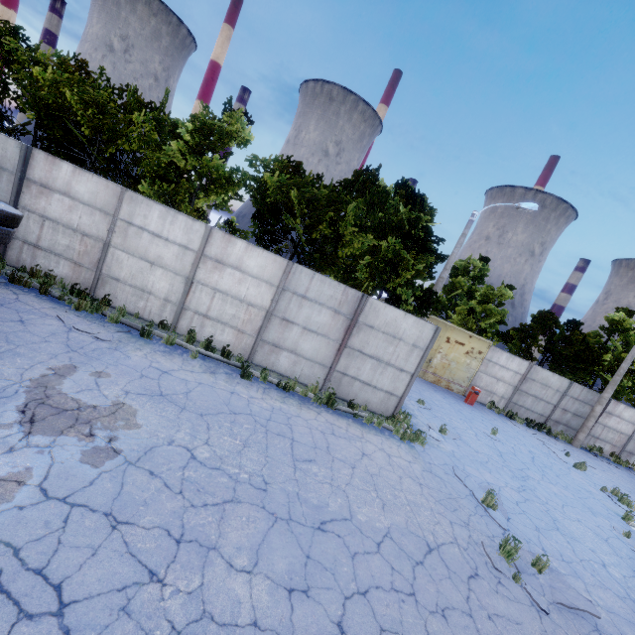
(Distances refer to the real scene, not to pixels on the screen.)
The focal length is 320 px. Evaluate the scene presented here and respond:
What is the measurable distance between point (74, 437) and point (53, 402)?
1000 mm

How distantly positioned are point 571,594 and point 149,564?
803cm

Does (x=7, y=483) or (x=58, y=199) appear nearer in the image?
(x=7, y=483)

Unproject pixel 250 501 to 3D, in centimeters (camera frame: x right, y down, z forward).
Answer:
(-113, 310, 535)

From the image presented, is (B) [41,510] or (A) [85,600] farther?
(B) [41,510]

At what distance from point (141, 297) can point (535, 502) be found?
561 inches

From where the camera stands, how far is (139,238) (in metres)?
10.0

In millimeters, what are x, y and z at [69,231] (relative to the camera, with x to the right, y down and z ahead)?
(-7766, -2693, 9961)

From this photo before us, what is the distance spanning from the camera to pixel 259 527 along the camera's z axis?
495 cm

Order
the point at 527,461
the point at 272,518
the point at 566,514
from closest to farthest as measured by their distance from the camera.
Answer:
the point at 272,518 → the point at 566,514 → the point at 527,461

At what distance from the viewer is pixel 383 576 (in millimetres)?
5059

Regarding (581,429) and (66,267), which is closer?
(66,267)

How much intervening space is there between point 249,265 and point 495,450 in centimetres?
1232

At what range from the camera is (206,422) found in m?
6.88

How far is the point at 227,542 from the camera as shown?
4.50 metres

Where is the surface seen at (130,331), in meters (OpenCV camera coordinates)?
(-5.52, 0.42, 9.37)

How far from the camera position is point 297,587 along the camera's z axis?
431cm

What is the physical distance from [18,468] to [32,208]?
9.11 metres

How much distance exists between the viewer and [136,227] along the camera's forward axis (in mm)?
9938

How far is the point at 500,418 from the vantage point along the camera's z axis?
63.1ft

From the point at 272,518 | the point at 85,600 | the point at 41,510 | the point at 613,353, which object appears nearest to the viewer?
the point at 85,600

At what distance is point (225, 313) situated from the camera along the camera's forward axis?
10578 mm

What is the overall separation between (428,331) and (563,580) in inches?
265
